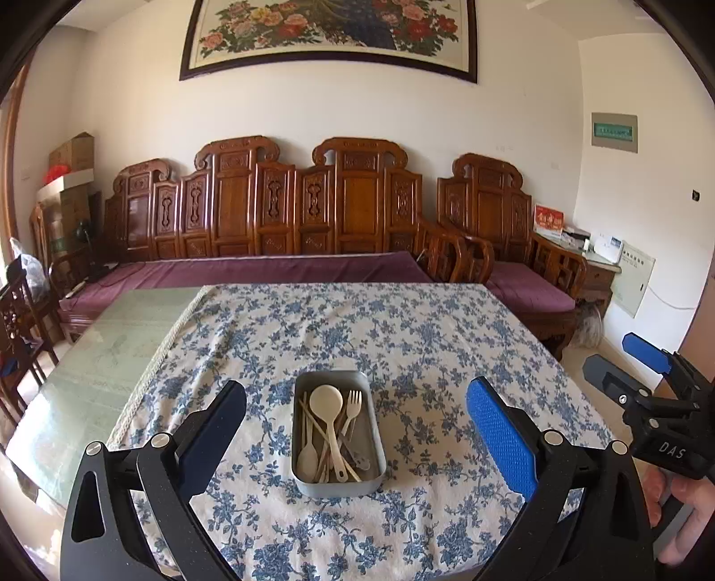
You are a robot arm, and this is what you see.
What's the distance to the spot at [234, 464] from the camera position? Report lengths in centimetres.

33.3 centimetres.

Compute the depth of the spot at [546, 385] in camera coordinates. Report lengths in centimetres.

49.6 centimetres.

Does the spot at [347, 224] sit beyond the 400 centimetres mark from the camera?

No.

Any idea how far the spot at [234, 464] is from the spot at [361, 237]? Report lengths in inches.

51.6 inches.

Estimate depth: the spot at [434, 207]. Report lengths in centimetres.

152.6 centimetres.

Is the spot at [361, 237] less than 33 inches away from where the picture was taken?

No.

